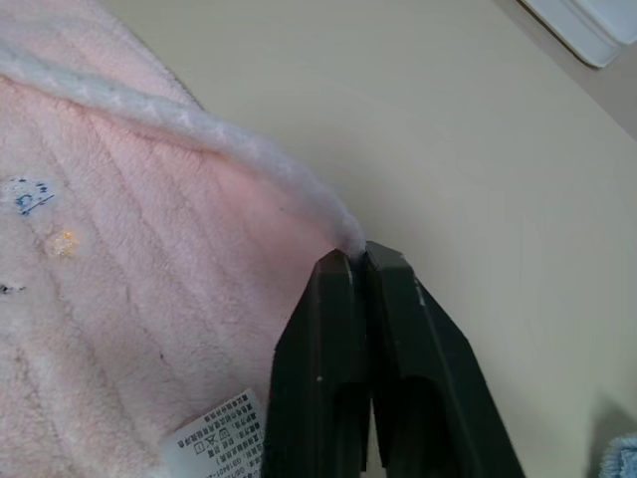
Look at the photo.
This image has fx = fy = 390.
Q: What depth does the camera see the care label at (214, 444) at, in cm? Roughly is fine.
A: 9
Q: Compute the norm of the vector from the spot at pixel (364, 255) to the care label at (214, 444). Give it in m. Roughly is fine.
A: 0.05
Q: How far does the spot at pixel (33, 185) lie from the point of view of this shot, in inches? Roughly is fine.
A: 4
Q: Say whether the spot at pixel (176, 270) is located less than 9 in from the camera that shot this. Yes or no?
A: Yes
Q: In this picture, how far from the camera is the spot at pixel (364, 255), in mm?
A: 86
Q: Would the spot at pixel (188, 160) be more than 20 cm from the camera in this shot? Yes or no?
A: No
